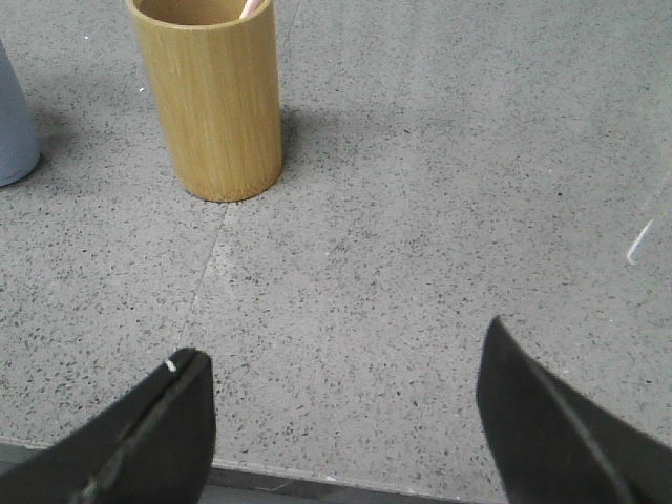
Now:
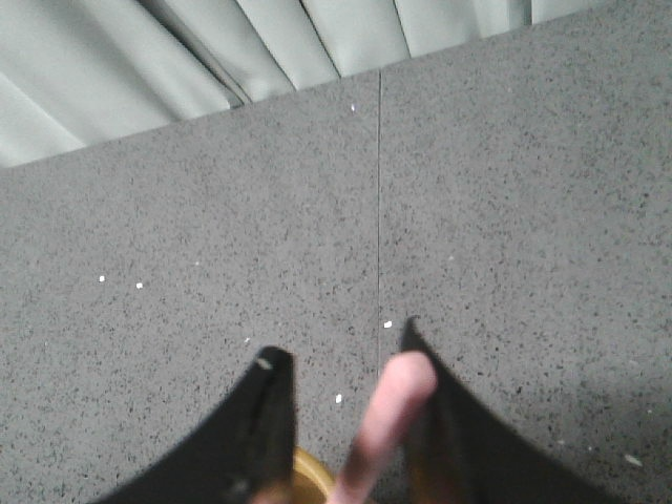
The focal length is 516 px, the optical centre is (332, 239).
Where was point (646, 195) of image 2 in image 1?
[458, 38]
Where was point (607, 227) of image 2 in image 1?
[432, 46]
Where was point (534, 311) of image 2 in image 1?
[377, 71]
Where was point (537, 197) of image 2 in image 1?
[398, 26]
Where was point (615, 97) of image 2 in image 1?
out of view
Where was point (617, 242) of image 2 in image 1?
[435, 53]
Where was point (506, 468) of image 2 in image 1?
on the gripper
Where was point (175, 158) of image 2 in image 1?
out of view
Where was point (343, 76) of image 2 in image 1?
out of view
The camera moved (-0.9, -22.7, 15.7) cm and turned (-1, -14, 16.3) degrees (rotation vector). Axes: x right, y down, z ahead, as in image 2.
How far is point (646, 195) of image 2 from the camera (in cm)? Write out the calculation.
Same point in image 1: (458, 38)
Lens distortion: small
Corrected for the turn = (458, 38) rotated by (1, 14, -16.3) degrees = (531, -38)
Shift in y = -38 - 195 = -233 px
Pixels from centre = -38 - 239 = -277 px
Depth = (focal length · move down - pixels from centre · move ahead) / shift = (516 · (-22.7) - (-277) · 15.7) / (-233) = (-11713.2 - (-4348.9)) / (-233) = -7364.3 / (-233) = 31.6 cm
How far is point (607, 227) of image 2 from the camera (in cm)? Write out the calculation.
Same point in image 1: (432, 46)
Lens distortion: small
Corrected for the turn = (432, 46) rotated by (1, 14, -16.3) degrees = (505, -18)
Shift in y = -18 - 227 = -245 px
Pixels from centre = -18 - 239 = -257 px
Depth = (focal length · move down - pixels from centre · move ahead) / shift = (516 · (-22.7) - (-257) · 15.7) / (-245) = (-11713.2 - (-4034.9)) / (-245) = -7678.3 / (-245) = 31.3 cm
